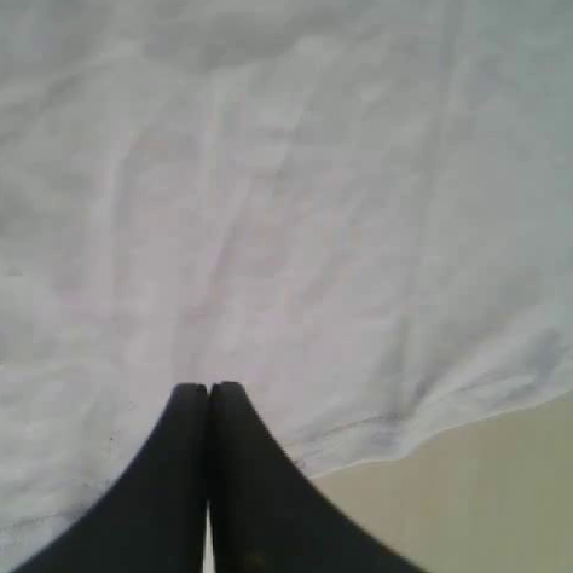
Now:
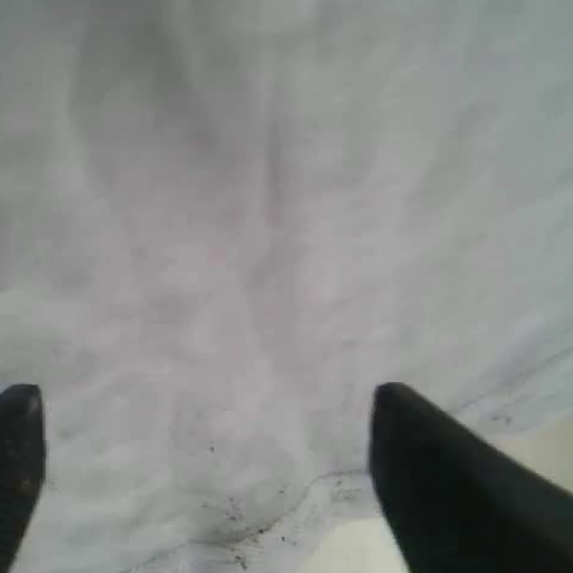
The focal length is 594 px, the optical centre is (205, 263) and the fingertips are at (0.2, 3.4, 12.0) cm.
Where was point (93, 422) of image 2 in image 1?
[30, 397]
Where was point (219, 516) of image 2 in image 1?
[91, 495]
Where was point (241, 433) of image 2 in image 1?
[135, 430]
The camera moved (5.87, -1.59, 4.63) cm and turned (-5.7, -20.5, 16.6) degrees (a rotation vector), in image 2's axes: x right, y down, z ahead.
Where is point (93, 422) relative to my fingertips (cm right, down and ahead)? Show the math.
Match in image 1: (30, 397)
Lens distortion: small
With the camera's turn undone = (30, 397) rotated by (5.7, 20.5, -16.6) degrees = (281, 345)
Parallax in x = 281 - 93 = 188 px
Pixels from centre = 281 - 205 = 76 px
Depth = (focal length * move right - pixels from centre * move ahead) / parallax = (594 * 5.87 - 76 * 4.63) / 188 = (3486.78 - 351.88) / 188 = 3134.9 / 188 = 16.7 cm
Right of the camera = (x - centre x) * depth / focal length = (93 - 205) * 16.7 / 594 = -3.1 cm
Down from the camera = (y - centre y) * depth / focal length = (422 - 263) * 16.7 / 594 = 4.5 cm
Offset = (right, down, depth) - fingertips = (-3.1, 4.5, 16.7) - (0.2, 3.4, 12.0) = (-3.3, 1.1, 4.7) cm
Would the fingertips close on that exact spot? no
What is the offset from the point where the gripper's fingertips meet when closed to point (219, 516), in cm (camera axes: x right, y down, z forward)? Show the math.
Match in image 1: (91, 495)
Lens distortion: small
With the camera's turn undone = (91, 495) rotated by (5.7, 20.5, -16.6) degrees = (365, 424)
Parallax in x = 365 - 219 = 146 px
Pixels from centre = 365 - 205 = 160 px
Depth = (focal length * move right - pixels from centre * move ahead) / parallax = (594 * 5.87 - 160 * 4.63) / 146 = (3486.78 - 740.8) / 146 = 2745.98 / 146 = 18.8 cm
Right of the camera = (x - centre x) * depth / focal length = (219 - 205) * 18.8 / 594 = 0.4 cm
Down from the camera = (y - centre y) * depth / focal length = (516 - 263) * 18.8 / 594 = 8.0 cm
Offset = (right, down, depth) - fingertips = (0.4, 8.0, 18.8) - (0.2, 3.4, 12.0) = (0.2, 4.6, 6.8) cm
Would the fingertips close on that exact spot? no
